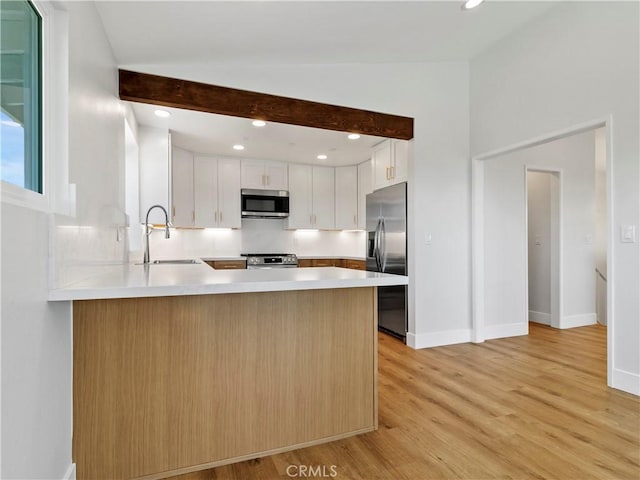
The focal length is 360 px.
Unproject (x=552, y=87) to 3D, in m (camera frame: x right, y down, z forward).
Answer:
(1.97, -1.30, 3.02)

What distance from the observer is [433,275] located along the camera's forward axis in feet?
12.2

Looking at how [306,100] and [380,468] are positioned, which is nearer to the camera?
[380,468]

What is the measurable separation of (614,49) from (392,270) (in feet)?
8.58

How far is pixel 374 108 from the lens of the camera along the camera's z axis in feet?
11.5

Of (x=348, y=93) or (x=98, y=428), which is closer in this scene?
(x=98, y=428)

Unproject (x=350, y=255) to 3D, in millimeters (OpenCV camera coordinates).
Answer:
(543, 276, 6328)

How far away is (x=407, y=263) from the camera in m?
3.77

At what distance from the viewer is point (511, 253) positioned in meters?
4.09

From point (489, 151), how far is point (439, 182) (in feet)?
1.85

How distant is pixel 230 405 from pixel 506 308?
348cm

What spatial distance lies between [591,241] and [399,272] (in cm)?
278

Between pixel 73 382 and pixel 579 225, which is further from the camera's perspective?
pixel 579 225

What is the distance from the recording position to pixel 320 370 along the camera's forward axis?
6.21 ft

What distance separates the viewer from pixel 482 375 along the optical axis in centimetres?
287

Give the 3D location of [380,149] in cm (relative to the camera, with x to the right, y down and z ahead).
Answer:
(74, -111, 438)

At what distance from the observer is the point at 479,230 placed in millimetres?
3836

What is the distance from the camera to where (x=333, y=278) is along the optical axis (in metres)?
1.67

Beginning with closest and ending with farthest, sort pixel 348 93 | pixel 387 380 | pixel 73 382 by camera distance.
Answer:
pixel 73 382 → pixel 387 380 → pixel 348 93

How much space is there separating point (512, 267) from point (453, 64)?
2.35 metres

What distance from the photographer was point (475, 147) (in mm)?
3811

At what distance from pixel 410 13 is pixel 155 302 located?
8.31 ft

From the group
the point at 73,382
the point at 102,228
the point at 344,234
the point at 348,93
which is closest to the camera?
the point at 73,382
